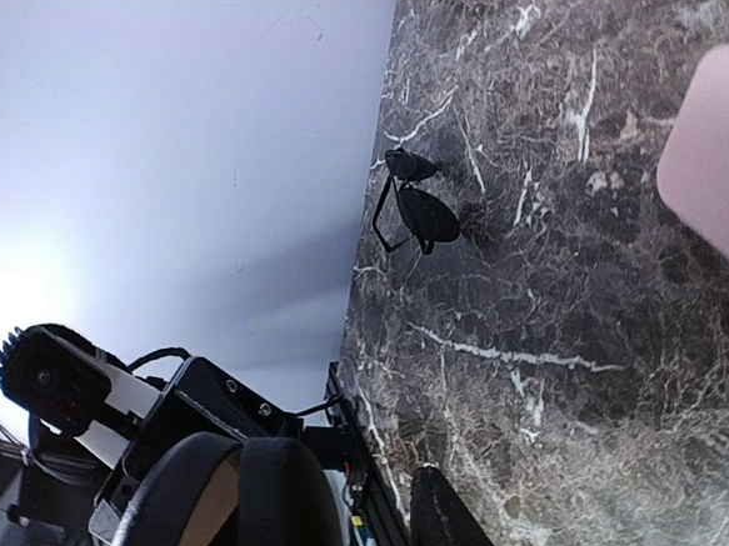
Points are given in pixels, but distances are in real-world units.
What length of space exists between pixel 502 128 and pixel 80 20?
726 millimetres

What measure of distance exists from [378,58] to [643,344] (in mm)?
673

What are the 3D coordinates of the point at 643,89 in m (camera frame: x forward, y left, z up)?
(0.172, -0.142, 0.092)

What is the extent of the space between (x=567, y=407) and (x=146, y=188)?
2.194 feet

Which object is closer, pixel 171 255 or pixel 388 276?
pixel 388 276

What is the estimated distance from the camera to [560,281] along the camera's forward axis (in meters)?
0.231

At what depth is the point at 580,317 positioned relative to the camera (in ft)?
0.690

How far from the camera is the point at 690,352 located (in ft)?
0.462

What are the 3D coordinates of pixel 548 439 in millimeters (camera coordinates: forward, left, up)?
(218, -106, -95)

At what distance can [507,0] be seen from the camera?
29.9cm

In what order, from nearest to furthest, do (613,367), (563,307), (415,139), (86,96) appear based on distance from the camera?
(613,367)
(563,307)
(415,139)
(86,96)

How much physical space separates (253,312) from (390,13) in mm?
593

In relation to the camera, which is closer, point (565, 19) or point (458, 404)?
point (565, 19)

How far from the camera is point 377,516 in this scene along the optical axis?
0.446 metres

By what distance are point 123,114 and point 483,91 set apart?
579 millimetres

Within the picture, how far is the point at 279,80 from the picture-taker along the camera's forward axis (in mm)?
659

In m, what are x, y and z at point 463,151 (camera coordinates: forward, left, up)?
(0.366, -0.088, 0.108)

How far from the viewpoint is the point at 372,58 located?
0.688 meters

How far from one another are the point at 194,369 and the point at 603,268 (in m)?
0.208

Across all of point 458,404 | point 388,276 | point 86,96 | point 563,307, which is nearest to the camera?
point 563,307

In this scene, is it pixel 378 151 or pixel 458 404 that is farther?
pixel 378 151

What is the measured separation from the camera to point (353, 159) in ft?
2.332

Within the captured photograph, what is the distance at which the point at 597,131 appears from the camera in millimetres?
207
